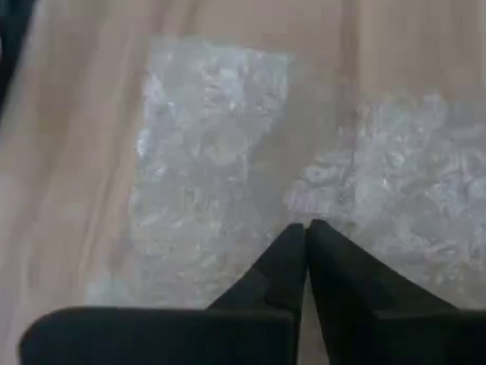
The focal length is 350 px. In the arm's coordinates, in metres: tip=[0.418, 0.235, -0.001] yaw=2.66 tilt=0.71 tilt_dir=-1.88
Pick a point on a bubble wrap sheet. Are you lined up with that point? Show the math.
Bubble wrap sheet: pixel (250, 173)
Where the gripper would land if it went straight down: (304, 236)
Error right in the image ≈ -0.018 m
Error up in the image ≈ 0.022 m
Image right, in the arm's axes = (cos(yaw), sin(yaw)) = (cos(2.66), sin(2.66)) = (-0.886, 0.463)
Image up, in the arm's axes = (-sin(yaw), cos(yaw)) = (-0.463, -0.886)
Move = error right × image right + error up × image up = -0.018 × (-0.886, 0.463) + 0.022 × (-0.463, -0.886) = (0.006, -0.028) m
New position = tip + move = (0.418, 0.235) + (0.006, -0.028) = (0.424, 0.207) m
Length of the move = √(0.006² + (-0.028)²) = 0.029 m
Lined up (within 0.02 m)? 0.029 ≥ 0.02, so no
